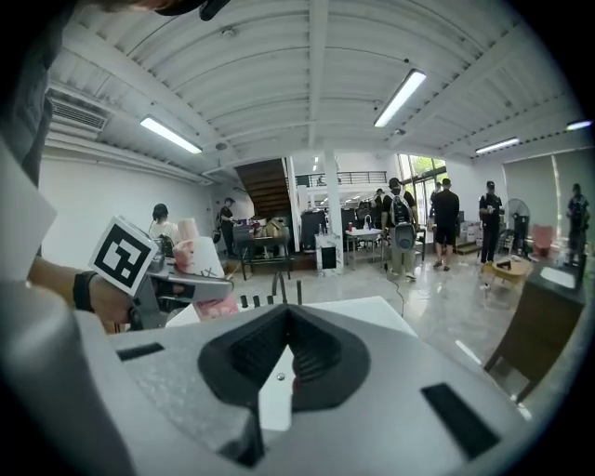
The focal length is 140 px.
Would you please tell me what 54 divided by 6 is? 54 divided by 6 is 9.
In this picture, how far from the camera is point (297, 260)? 3.11 m
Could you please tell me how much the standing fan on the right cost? I can't tell the fan's price from the photo.
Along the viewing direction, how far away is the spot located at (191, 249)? 0.18 m
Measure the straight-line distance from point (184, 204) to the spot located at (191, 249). 3.98 m
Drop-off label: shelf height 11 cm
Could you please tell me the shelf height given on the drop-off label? The shelf height given is 11 cm.
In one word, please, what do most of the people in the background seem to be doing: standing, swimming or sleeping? Standing
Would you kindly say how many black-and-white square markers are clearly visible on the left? There is one black-and-white square marker clearly visible on the left.
